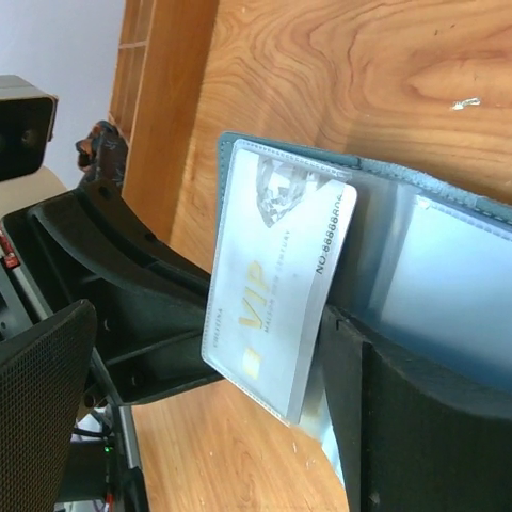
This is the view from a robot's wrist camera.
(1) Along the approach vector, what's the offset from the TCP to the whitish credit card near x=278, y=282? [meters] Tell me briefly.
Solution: Approximately 0.013 m.
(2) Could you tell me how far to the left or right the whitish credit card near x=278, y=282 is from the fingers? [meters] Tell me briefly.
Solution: From here, 0.025 m to the right.
